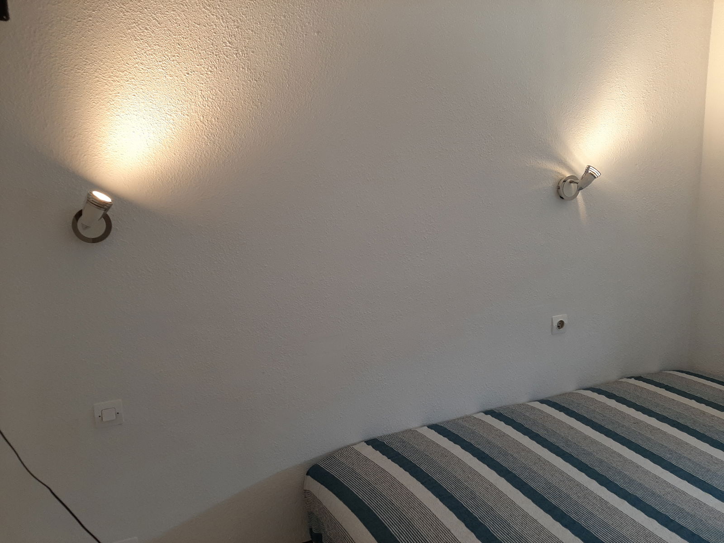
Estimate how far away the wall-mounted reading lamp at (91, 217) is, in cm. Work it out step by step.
Endpoints: (91, 190), (91, 243)
Actual size ≈ 15.2 cm
Size in the image = 243 − 190 = 53 px
Focal length ≈ 540 px
Depth = focal length × actual size ÷ size in the image = 540 × 15.2 ÷ 53 = 154.9 cm
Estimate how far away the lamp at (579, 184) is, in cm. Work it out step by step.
Endpoints: (559, 196), (593, 166)
Actual size ≈ 18.6 cm
Size in the image = √((593 − 559)² + (196 − 166)²) = 45 px
Depth = focal length × actual size ÷ size in the image = 540 × 18.6 ÷ 45 = 223.2 cm
